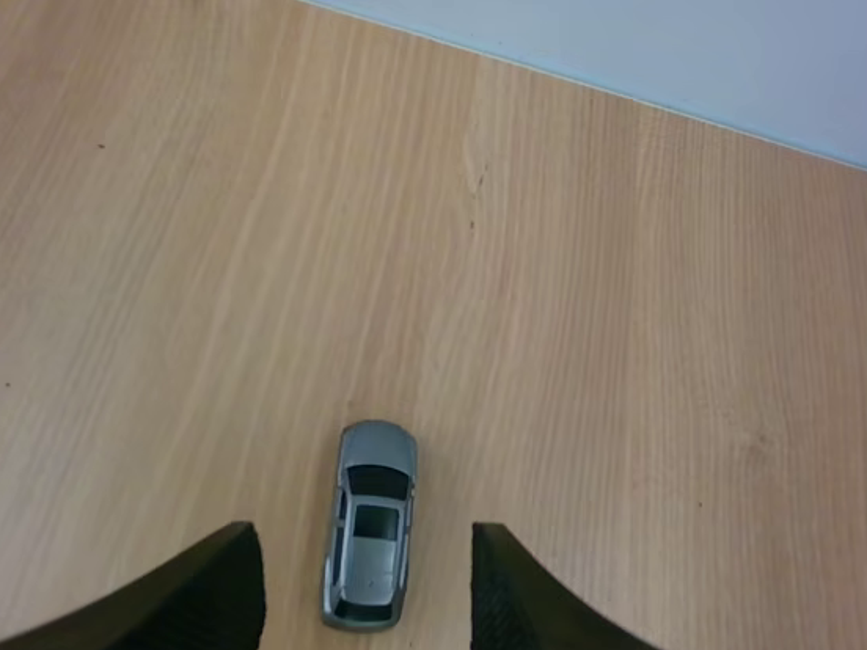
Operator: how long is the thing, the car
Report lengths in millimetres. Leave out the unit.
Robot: 67
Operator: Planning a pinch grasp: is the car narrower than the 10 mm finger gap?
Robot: Nope.
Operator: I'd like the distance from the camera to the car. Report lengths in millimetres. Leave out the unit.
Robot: 188
